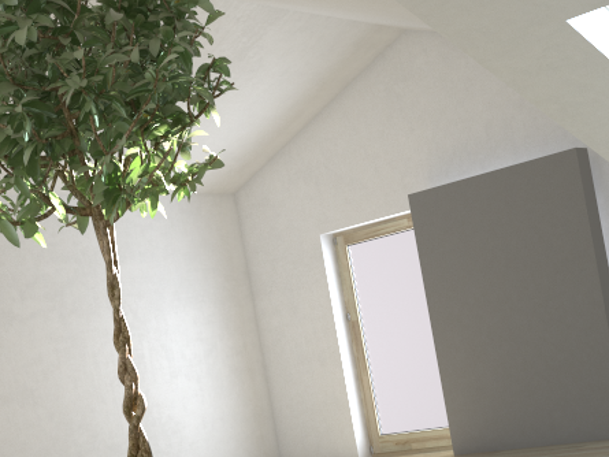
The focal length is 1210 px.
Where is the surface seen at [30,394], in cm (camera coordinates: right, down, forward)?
(-223, 135, 980)

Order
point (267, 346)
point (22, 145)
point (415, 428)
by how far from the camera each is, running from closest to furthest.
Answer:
point (22, 145) < point (415, 428) < point (267, 346)

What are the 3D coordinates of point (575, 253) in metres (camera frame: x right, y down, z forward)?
(2.08, 0.20, 9.37)

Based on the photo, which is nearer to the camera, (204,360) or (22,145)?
(22,145)

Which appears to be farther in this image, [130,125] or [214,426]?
[214,426]

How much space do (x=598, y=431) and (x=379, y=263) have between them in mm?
2820

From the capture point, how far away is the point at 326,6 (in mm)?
8482

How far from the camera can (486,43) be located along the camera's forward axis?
6.72 meters

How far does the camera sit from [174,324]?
439 inches

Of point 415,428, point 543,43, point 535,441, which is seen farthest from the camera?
point 415,428

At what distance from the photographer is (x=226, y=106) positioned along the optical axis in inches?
412

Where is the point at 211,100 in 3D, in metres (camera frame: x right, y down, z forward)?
(-0.20, -0.28, 2.69)

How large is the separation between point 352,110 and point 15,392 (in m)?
3.92

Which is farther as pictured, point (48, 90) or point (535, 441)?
point (535, 441)

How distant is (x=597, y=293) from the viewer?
9.25 meters

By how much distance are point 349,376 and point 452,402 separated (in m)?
1.46

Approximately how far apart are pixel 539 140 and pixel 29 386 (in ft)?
15.1

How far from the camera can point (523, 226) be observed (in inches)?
380

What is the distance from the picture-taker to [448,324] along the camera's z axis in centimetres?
1014

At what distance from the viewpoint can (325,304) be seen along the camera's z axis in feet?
37.4

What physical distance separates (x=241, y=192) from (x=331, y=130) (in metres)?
1.28

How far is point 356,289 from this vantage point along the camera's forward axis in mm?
11428

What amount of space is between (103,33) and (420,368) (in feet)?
28.4
